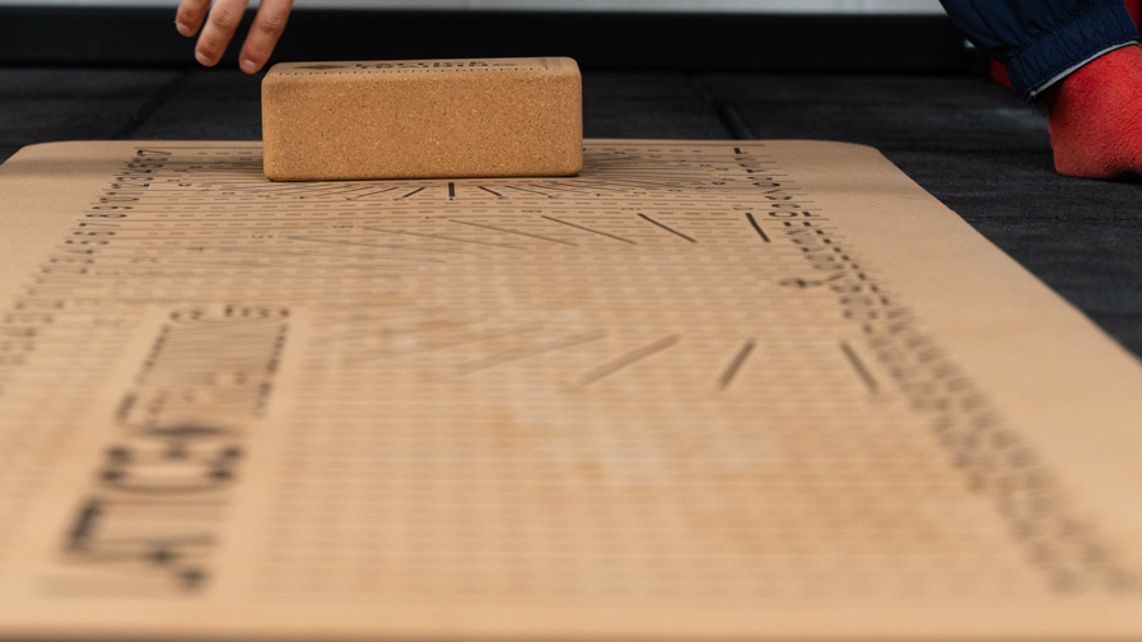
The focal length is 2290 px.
Q: From the image, estimate how long the cork yoga block seen at (423, 119) really is.
A: 0.7 ft
Q: What's the depth to the cork yoga block seen at (423, 119)?
A: 5.3 ft
